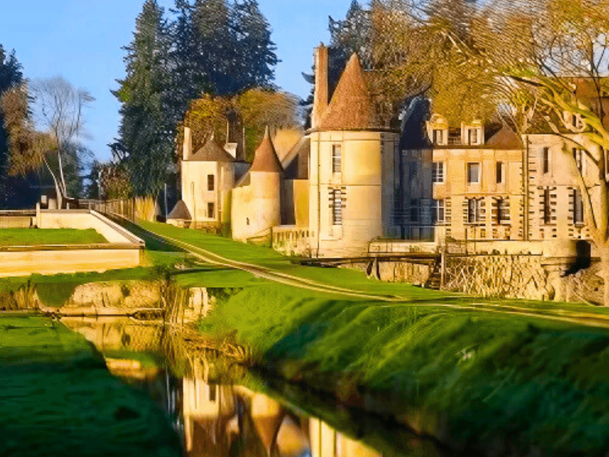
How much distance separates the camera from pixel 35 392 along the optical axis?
22.2 meters

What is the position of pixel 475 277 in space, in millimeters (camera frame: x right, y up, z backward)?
(7359, -2080, -61481)

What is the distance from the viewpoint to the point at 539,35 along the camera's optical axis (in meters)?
42.2

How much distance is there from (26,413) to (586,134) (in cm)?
2632

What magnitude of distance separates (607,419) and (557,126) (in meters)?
31.6

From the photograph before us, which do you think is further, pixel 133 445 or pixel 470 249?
pixel 470 249

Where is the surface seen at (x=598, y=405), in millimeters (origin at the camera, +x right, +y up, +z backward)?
(4127, -2487, -19928)

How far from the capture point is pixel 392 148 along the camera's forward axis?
7423 centimetres

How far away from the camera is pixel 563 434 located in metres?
19.8

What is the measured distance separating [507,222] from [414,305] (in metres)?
44.3

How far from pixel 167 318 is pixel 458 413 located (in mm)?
28347

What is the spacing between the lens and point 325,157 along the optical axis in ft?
237

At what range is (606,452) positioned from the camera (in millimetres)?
18198

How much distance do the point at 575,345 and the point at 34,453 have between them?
32.6 ft

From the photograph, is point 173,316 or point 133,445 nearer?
point 133,445

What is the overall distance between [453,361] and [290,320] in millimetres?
12548

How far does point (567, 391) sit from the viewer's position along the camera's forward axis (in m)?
21.1

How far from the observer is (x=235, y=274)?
5281cm

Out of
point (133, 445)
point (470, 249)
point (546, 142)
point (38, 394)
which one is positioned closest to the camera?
point (133, 445)

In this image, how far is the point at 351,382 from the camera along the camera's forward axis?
29.0 m

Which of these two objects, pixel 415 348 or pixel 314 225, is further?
pixel 314 225

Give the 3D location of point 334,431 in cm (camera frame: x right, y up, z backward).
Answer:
(53, -359, -2542)

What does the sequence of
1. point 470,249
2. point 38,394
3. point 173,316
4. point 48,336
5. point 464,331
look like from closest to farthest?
point 38,394
point 464,331
point 48,336
point 173,316
point 470,249
